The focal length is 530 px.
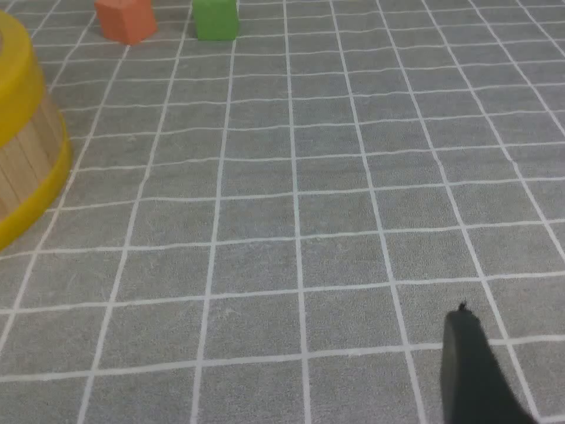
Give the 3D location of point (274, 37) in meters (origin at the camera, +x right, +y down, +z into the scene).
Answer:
(-0.007, -0.166, 0.512)

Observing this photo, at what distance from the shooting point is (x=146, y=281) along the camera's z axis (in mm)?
292

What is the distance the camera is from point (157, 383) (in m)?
0.244

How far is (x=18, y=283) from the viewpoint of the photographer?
0.296m

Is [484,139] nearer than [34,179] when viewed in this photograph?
No

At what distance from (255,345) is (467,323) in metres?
0.167

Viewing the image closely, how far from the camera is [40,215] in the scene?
0.338 meters

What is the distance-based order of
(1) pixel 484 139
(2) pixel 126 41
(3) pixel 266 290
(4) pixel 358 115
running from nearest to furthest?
(3) pixel 266 290
(1) pixel 484 139
(4) pixel 358 115
(2) pixel 126 41

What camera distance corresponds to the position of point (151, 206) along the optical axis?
0.336m

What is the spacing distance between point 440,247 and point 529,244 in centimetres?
5.0

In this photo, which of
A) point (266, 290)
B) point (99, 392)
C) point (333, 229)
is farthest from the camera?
point (333, 229)

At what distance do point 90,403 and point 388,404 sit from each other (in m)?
0.130

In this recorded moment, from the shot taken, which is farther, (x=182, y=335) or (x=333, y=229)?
(x=333, y=229)

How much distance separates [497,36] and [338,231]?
299 mm

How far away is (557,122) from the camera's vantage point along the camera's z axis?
37.6 centimetres

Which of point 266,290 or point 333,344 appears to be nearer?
point 333,344

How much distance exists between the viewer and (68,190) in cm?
35.6

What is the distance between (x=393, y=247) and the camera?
295mm

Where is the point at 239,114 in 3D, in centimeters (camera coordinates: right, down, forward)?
(-3.2, -7.4, 41.2)

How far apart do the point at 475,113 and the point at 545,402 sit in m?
0.234

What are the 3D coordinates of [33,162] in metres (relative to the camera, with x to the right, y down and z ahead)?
(-0.146, -0.029, 0.329)

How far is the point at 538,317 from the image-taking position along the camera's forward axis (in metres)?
0.252
